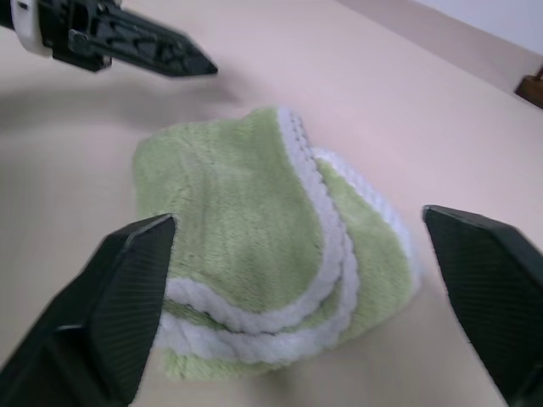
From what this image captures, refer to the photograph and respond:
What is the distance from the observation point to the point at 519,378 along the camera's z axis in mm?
64

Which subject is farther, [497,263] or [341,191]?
[341,191]

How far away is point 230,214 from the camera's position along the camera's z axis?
0.607 feet

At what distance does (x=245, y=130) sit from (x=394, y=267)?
0.130 meters

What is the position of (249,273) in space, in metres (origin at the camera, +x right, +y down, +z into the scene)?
(-0.008, 0.034, 0.161)

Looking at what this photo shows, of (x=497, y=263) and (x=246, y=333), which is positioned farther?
(x=246, y=333)

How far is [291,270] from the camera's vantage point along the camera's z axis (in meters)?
0.163

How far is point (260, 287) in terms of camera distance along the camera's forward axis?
157 millimetres

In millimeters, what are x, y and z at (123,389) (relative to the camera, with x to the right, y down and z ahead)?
(-28, 37, 66)

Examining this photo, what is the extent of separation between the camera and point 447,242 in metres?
0.089

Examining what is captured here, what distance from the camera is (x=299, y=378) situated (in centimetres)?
14.4

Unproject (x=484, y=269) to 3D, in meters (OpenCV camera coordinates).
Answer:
(0.048, 0.015, 0.073)

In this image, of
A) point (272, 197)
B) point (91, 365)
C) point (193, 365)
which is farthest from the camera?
point (272, 197)

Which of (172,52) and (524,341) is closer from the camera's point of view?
(524,341)

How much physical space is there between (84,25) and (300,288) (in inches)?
8.19

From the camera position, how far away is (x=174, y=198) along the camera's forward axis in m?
0.178

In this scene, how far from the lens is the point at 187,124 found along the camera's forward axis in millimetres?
236

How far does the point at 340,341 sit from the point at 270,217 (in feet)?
0.235

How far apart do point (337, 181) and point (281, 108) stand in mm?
65

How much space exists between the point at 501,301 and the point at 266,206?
5.24 inches

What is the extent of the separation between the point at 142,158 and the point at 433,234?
0.573 ft

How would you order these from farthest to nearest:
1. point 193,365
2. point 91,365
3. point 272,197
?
point 272,197 > point 193,365 > point 91,365

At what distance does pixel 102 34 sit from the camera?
21.1 centimetres
